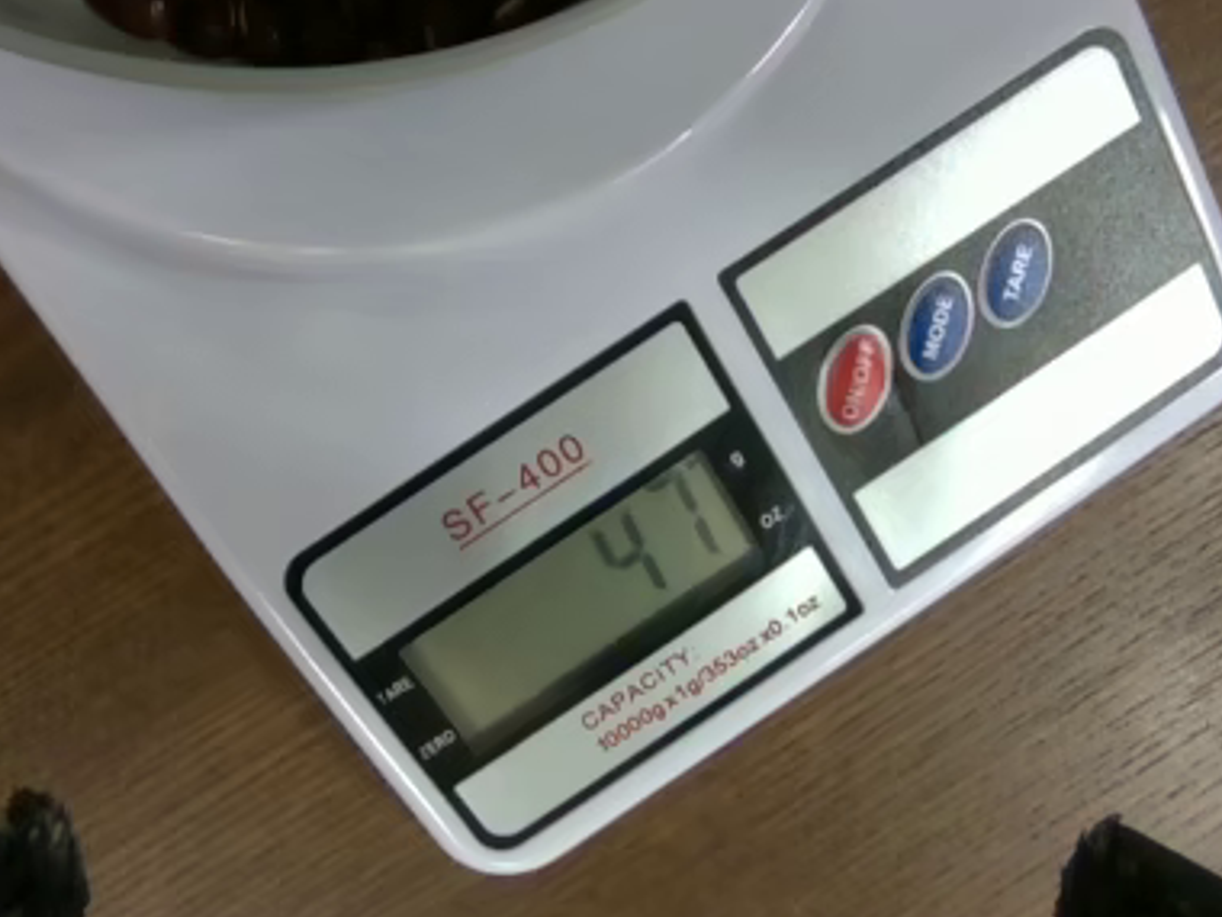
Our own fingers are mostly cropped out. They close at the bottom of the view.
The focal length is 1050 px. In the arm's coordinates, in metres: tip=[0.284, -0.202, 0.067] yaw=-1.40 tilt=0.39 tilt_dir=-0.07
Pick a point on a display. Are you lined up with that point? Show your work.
Display: pixel (664, 545)
Going straight down, the gripper lands at: (546, 701)
Offset right in the picture ≈ 0.017 m
Offset up in the picture ≈ 0.023 m
Picture right, in the arm's axes = (cos(yaw), sin(yaw)) = (cos(-1.40), sin(-1.40)) = (0.170, -0.985)
Picture up, in the arm's axes = (-sin(yaw), cos(yaw)) = (0.985, 0.170)
Move = offset right × picture right + offset up × picture up = 0.017 × (0.170, -0.985) + 0.023 × (0.985, 0.170) = (0.026, -0.013) m
Target = tip + move = (0.284, -0.202) + (0.026, -0.013) = (0.310, -0.215) m
Length of the move = √(0.026² + (-0.013)²) = 0.029 m
Lined up (within 0.02 m)? 0.029 ≥ 0.02, so no
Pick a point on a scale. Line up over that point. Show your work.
Scale: pixel (612, 329)
Going straight down, the gripper lands at: (546, 701)
Offset right in the picture ≈ 0.009 m
Offset up in the picture ≈ 0.053 m
Picture right, in the arm's axes = (cos(yaw), sin(yaw)) = (cos(-1.40), sin(-1.40)) = (0.170, -0.985)
Picture up, in the arm's axes = (-sin(yaw), cos(yaw)) = (0.985, 0.170)
Move = offset right × picture right + offset up × picture up = 0.009 × (0.170, -0.985) + 0.053 × (0.985, 0.170) = (0.054, 0.000) m
Target = tip + move = (0.284, -0.202) + (0.054, 0.000) = (0.338, -0.202) m
Length of the move = √(0.054² + 0.000²) = 0.054 m
Already lined up (within 0.02 m)? 0.054 ≥ 0.02, so no
